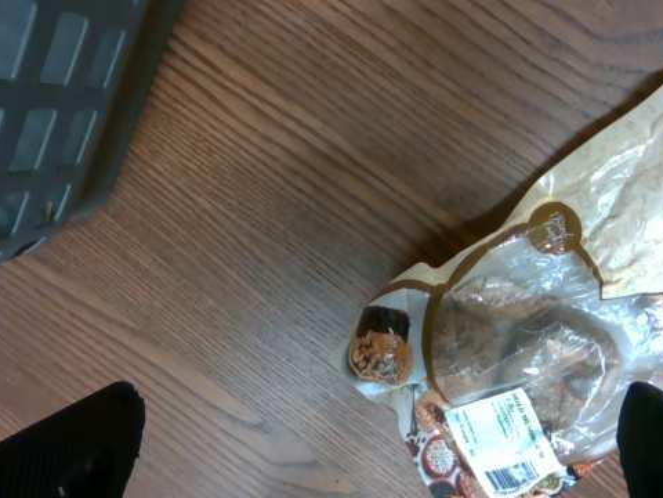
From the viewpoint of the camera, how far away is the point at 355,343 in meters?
0.201

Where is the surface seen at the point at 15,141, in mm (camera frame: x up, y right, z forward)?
(38, -112, 170)

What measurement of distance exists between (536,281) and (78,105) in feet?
0.671

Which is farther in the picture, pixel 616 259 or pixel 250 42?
pixel 250 42

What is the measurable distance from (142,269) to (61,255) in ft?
0.185

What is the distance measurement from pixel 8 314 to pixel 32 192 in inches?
6.16

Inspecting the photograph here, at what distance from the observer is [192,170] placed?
249mm

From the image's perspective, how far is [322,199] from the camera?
0.231m

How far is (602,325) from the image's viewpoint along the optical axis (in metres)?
0.183

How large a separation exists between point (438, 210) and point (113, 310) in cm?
20.3

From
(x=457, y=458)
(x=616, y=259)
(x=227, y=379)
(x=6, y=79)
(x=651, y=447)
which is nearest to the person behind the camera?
(x=651, y=447)

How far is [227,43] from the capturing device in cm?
22.9

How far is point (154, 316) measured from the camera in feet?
0.906

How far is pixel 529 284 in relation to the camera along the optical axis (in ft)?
0.624

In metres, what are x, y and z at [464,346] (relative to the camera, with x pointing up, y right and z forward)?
(-0.043, 0.060, 0.195)

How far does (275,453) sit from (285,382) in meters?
0.048

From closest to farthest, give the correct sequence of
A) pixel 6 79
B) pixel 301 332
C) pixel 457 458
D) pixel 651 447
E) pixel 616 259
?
pixel 651 447, pixel 6 79, pixel 616 259, pixel 457 458, pixel 301 332

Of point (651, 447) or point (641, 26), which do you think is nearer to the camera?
point (651, 447)

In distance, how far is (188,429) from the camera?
0.287 m

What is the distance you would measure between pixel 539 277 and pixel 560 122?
0.070 meters

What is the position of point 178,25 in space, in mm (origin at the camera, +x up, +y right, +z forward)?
(113, -77, 234)

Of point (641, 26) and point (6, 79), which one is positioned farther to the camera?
point (641, 26)

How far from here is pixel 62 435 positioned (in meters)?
0.075
